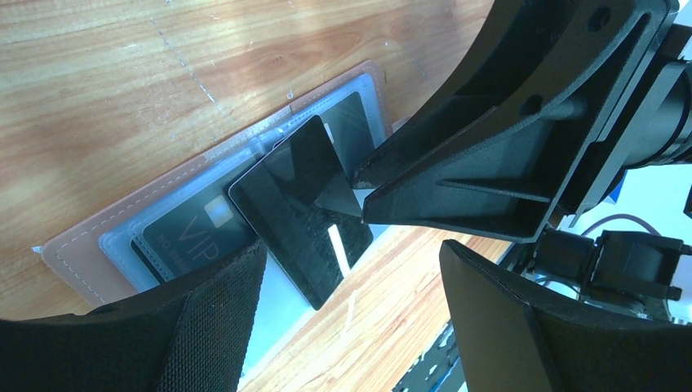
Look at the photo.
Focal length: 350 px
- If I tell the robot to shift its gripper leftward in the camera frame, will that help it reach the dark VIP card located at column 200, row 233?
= yes
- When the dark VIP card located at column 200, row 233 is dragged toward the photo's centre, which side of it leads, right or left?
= right
